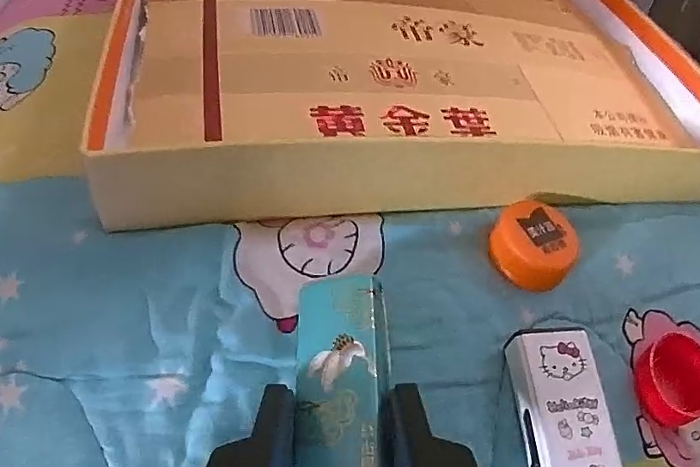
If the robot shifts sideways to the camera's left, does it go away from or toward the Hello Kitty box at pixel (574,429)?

away from

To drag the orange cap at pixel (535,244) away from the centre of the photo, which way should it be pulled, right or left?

right

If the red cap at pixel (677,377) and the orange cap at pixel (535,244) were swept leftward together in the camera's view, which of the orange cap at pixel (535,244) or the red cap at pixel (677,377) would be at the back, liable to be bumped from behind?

the red cap

